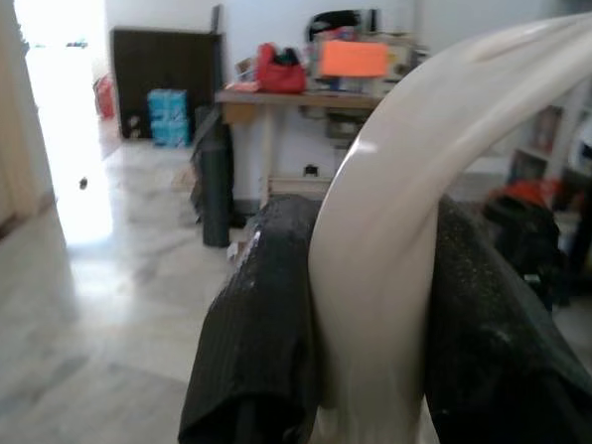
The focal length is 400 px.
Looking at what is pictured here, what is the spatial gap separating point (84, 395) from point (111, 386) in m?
0.059

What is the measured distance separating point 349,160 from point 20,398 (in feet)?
3.881

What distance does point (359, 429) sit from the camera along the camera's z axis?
7.1cm

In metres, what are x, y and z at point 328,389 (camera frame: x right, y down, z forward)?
(0.006, 0.029, 0.069)

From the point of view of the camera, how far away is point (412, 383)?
0.220 feet

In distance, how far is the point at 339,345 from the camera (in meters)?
0.065

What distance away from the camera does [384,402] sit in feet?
0.224

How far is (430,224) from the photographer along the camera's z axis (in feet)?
0.191

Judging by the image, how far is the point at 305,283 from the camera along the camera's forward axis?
0.212 feet

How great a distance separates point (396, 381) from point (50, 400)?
1136 millimetres

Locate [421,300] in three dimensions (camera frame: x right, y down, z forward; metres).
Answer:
(0.019, 0.012, 0.062)

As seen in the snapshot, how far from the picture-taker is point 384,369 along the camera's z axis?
0.214ft

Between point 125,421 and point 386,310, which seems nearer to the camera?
point 386,310

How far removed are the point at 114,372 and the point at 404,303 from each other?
1.143 meters

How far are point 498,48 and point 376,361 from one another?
5.5 cm

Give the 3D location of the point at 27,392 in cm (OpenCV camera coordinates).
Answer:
(-64.1, 40.7, 97.0)

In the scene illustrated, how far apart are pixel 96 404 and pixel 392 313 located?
109.2cm

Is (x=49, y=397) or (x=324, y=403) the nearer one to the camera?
(x=324, y=403)

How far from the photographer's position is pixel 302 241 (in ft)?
0.231

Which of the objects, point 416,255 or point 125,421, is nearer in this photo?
point 416,255

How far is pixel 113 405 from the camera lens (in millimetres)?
950
